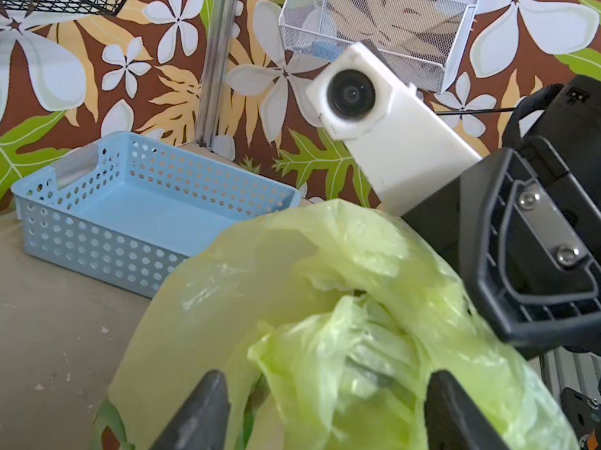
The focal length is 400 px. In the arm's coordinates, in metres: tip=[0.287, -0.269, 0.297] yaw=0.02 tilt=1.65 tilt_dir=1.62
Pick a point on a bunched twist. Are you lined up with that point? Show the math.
Bunched twist: at (352, 358)
Where the gripper would land if lowered straight down: (327, 396)
Offset right in the image ≈ 0.006 m
Offset up in the image ≈ 0.010 m
Image right, in the arm's axes = (cos(yaw), sin(yaw)) = (cos(0.02), sin(0.02)) = (1.000, 0.020)
Image up, in the arm's axes = (-sin(yaw), cos(yaw)) = (-0.020, 1.000)
Move = offset right × image right + offset up × image up = 0.006 × (1.000, 0.020) + 0.010 × (-0.020, 1.000) = (0.006, 0.010) m
New position = tip + move = (0.287, -0.269) + (0.006, 0.010) = (0.293, -0.259) m
Length of the move = √(0.006² + 0.010²) = 0.012 m
Lined up (within 0.02 m)? 0.012 < 0.02, so yes
